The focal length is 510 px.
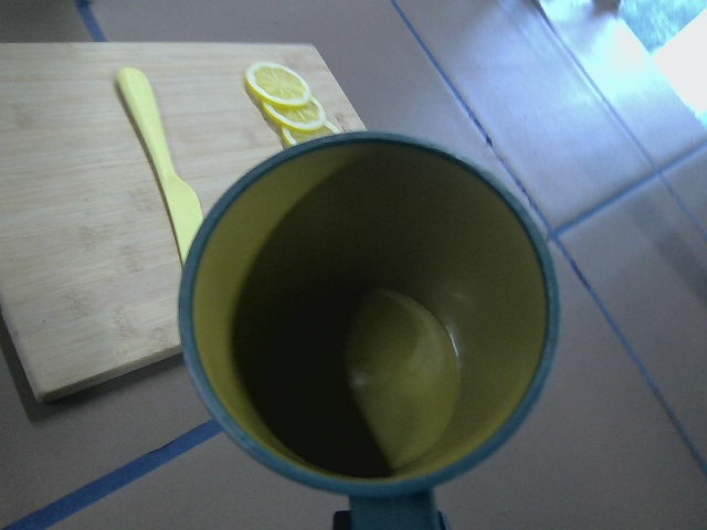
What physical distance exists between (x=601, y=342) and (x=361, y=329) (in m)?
0.46

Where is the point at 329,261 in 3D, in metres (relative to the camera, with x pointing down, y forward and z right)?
(-0.002, 0.163, -0.008)

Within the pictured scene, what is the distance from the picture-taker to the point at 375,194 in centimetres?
13.6

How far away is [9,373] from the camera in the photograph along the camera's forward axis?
0.27 meters

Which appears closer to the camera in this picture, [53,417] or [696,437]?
[53,417]

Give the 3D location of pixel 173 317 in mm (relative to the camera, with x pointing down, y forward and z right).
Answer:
(30, 313, -110)

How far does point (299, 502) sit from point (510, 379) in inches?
9.34

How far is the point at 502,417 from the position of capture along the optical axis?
4.10 inches

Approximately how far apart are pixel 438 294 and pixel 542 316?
56 millimetres

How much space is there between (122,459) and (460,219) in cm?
24.2

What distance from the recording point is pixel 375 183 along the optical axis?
131mm

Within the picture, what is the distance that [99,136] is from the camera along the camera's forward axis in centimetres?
34.2

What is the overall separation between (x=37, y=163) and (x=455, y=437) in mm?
304

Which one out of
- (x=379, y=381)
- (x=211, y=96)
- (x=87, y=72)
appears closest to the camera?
(x=379, y=381)

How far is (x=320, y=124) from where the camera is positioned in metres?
0.45

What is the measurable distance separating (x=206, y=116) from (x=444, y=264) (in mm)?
308

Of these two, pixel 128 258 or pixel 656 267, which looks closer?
pixel 128 258

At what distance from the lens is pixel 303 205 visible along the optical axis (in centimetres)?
13.2

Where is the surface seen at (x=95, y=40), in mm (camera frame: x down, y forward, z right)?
(-178, 399, -201)

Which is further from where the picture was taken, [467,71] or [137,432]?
[467,71]

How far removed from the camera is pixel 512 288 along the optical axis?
12.4 cm

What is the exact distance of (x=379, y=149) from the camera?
120mm

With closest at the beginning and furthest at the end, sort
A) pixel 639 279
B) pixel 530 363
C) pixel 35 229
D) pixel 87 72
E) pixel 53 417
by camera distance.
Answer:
pixel 530 363, pixel 53 417, pixel 35 229, pixel 87 72, pixel 639 279
